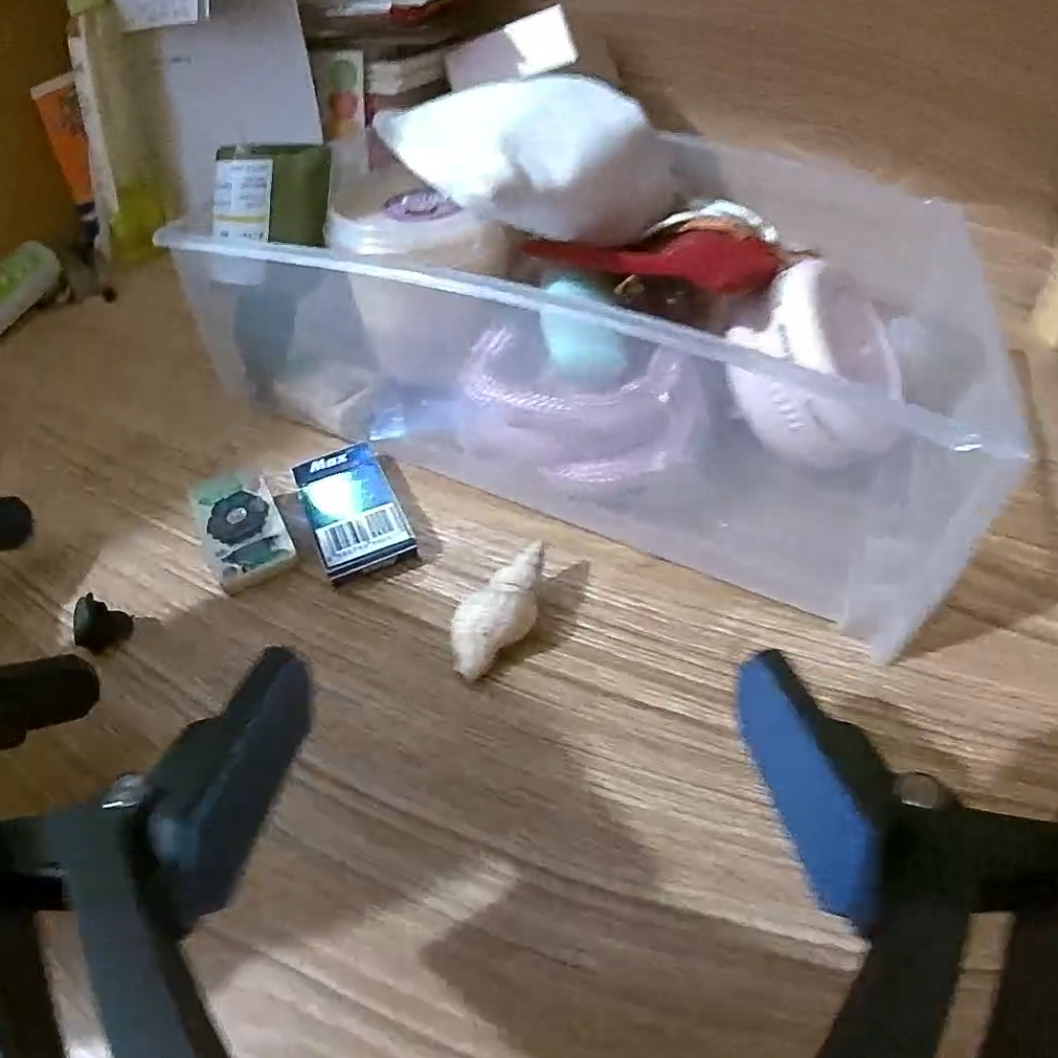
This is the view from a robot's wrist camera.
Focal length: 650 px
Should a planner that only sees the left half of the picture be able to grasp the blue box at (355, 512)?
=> yes
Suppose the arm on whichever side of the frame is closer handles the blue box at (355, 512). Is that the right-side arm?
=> no
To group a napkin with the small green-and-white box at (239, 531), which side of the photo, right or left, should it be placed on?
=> left
